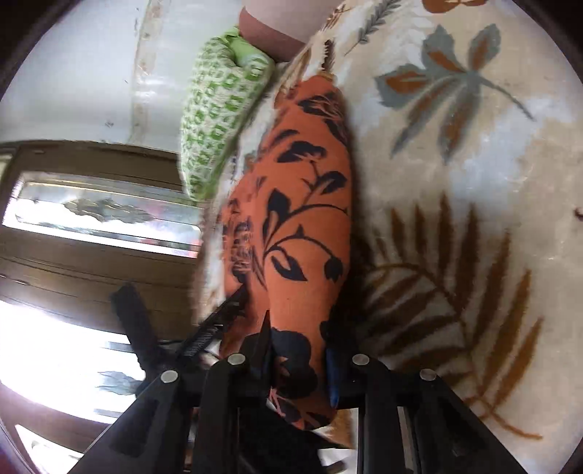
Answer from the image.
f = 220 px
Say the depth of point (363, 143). About 16.7 cm.
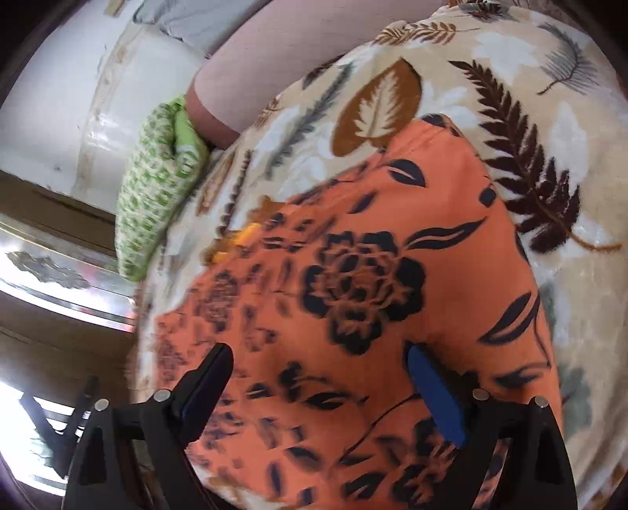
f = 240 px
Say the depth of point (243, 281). About 22.8 cm.
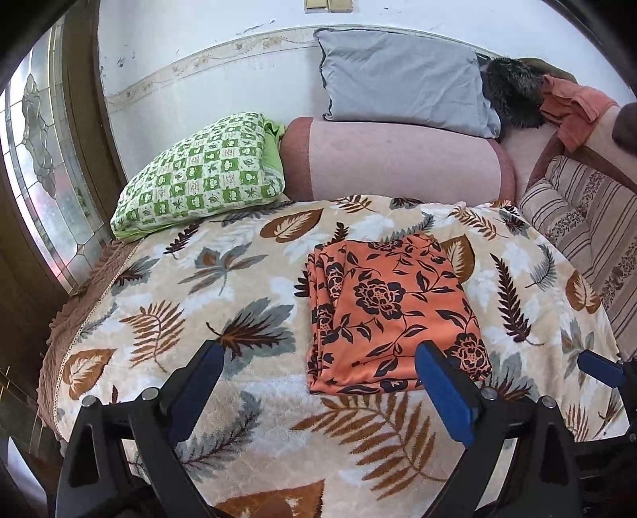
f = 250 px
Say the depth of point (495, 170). About 59.3 cm.
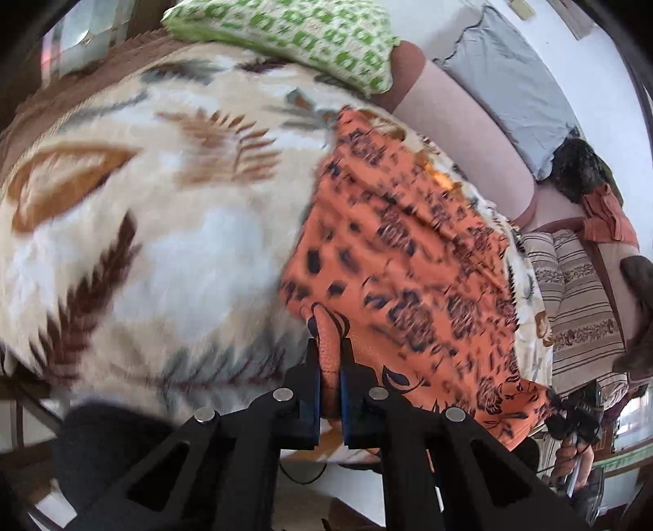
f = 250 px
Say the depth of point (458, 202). About 46.0 cm.
